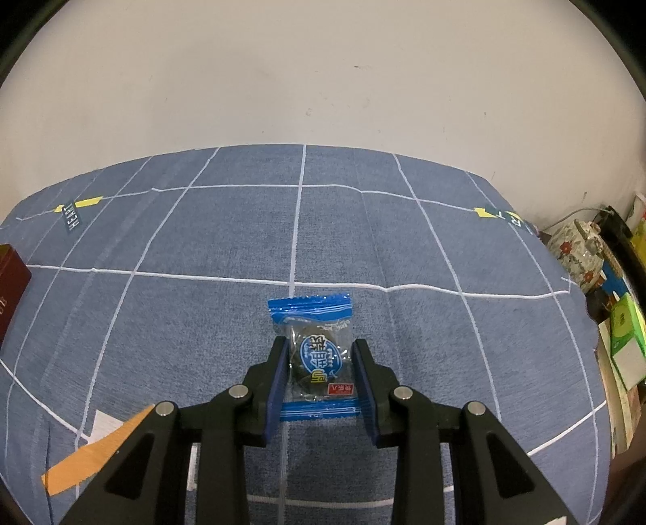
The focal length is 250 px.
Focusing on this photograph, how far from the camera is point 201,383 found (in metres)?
0.110

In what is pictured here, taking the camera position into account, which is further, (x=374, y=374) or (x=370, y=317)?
(x=370, y=317)

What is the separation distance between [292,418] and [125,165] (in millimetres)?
447

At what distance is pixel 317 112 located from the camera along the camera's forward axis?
0.909ft

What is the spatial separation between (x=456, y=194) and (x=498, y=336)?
0.653 feet

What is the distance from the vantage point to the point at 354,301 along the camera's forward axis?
0.493ft

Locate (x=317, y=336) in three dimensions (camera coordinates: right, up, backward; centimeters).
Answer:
(0.0, -2.5, -10.9)

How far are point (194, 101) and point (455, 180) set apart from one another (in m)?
0.385

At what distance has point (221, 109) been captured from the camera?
10.48 inches

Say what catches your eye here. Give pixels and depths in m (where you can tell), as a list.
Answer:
- dark red box [11, 278]
- blue candy packet [313, 343]: 0.106 m
- blue snack packet [311, 314]: 0.118 m

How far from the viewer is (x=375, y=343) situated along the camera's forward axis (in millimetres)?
133

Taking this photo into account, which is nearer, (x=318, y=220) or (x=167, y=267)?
(x=167, y=267)

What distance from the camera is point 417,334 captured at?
13.8 cm

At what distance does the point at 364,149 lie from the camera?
12.34 inches

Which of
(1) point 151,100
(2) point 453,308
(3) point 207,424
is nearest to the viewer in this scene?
(3) point 207,424

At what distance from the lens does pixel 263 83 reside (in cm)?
24.4

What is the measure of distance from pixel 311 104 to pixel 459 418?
34.9 centimetres

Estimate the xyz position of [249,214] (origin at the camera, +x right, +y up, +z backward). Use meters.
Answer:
(-0.059, 0.056, -0.202)
